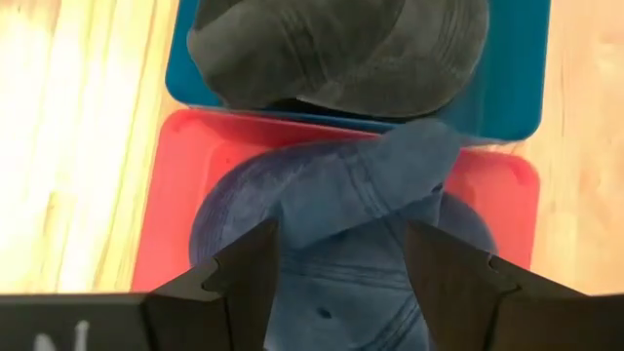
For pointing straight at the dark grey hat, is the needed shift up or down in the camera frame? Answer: up
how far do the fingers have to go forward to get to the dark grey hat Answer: 11.3 cm
